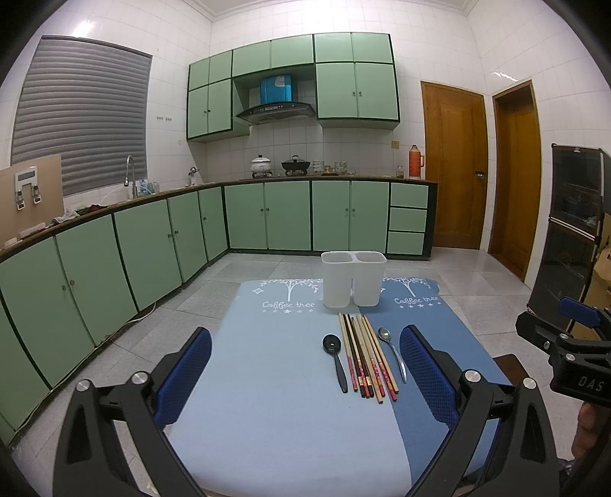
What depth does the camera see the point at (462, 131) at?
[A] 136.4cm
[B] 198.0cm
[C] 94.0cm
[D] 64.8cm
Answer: [B]
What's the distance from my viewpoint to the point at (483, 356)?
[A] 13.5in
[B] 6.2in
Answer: [A]
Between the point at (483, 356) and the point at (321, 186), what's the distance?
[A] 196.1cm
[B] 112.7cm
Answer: [A]
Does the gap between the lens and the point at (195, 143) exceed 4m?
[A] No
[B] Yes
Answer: [A]
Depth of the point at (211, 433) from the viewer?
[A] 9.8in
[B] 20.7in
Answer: [A]
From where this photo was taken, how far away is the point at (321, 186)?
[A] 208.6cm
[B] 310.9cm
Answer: [A]
